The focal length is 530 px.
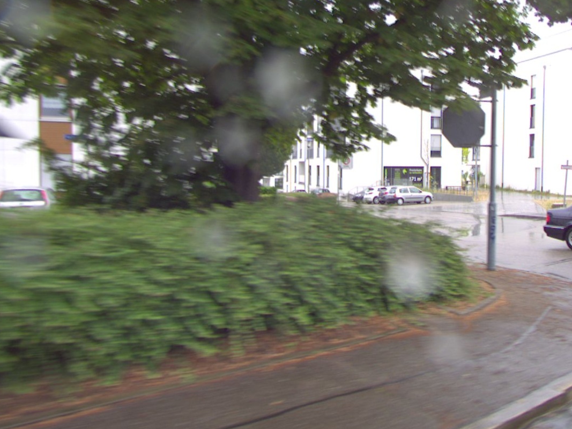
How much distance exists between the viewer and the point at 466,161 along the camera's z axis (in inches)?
2702

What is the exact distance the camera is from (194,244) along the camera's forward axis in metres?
4.19

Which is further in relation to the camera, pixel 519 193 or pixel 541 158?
pixel 519 193

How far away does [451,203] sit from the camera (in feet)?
121

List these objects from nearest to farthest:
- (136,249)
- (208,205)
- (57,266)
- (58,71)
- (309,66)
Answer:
(57,266), (136,249), (309,66), (208,205), (58,71)

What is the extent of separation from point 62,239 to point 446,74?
4498mm

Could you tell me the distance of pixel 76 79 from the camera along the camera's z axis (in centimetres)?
834

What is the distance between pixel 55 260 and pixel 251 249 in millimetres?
1387

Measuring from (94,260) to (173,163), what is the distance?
3060 millimetres

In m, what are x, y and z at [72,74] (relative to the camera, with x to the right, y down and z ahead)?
(-3.20, -2.03, 8.37)

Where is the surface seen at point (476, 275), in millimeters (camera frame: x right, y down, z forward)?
(3017, 930, 8212)

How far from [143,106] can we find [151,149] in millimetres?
1204

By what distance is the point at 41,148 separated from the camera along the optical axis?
8718 millimetres

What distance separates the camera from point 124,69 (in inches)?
384

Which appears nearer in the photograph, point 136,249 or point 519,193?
point 136,249

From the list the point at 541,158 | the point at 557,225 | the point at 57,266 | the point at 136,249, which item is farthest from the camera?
the point at 541,158

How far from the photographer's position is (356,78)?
8.78 metres

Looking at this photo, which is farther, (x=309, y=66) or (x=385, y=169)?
(x=385, y=169)

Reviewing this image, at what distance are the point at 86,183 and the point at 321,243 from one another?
4.78 meters

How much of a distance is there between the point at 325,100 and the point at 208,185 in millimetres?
3914

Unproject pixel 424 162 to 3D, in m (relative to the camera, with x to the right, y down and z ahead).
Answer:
(14.66, -5.33, 54.93)

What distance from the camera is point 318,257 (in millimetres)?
5060

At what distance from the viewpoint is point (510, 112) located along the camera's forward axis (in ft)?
182
